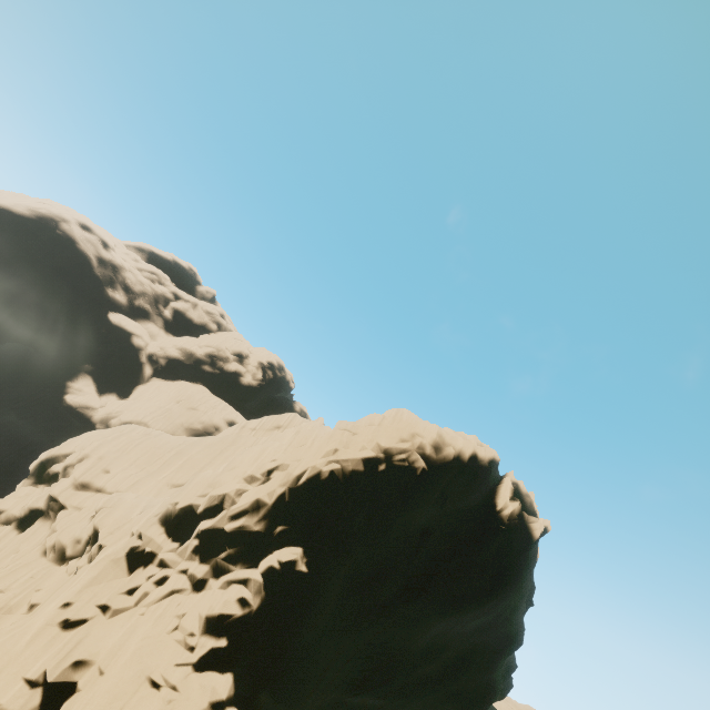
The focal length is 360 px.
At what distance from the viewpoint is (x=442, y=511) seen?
21891mm

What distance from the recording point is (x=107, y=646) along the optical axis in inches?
582

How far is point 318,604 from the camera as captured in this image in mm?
16250

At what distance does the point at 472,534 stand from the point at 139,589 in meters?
17.7

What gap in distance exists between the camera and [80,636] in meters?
15.0

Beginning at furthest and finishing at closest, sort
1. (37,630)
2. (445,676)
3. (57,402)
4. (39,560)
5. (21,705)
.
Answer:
1. (57,402)
2. (39,560)
3. (445,676)
4. (37,630)
5. (21,705)

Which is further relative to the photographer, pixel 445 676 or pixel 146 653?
pixel 445 676

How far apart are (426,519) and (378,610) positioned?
18.2 feet

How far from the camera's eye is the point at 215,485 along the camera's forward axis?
69.5 feet

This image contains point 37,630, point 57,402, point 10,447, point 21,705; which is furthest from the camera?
point 57,402

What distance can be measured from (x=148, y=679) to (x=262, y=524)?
6.65 m

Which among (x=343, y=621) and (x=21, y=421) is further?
(x=21, y=421)

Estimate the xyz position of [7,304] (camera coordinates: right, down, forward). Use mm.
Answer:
(-77824, -11295, 79438)

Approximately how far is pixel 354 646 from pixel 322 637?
10.2ft

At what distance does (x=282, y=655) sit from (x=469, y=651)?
11931 millimetres

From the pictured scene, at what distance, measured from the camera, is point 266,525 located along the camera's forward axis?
1780cm

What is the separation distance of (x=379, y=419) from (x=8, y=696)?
19.4 meters

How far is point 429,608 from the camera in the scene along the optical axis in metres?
18.5

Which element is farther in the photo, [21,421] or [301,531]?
[21,421]

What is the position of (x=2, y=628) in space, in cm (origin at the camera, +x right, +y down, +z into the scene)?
(-1584, 1229, 1596)

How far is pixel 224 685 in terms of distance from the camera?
14.0 metres

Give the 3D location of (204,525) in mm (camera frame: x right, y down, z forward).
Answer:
(-8006, 9069, 18906)

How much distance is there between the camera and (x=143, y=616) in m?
16.9
